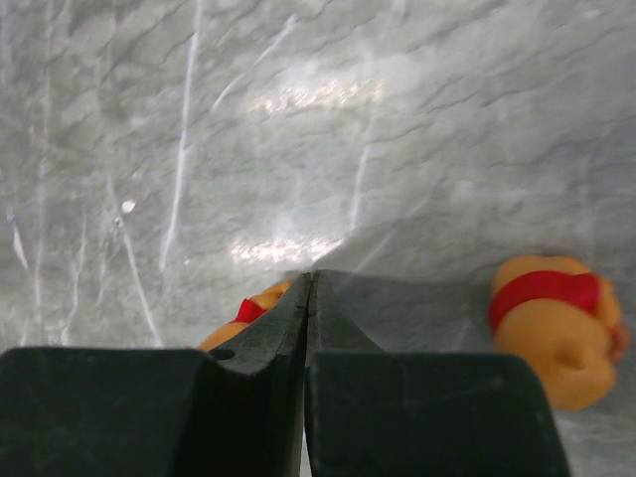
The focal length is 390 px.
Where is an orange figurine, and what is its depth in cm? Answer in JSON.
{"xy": [555, 312], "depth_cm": 9.1}
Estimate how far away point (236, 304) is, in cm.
16.9
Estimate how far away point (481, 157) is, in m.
0.121
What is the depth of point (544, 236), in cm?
12.0
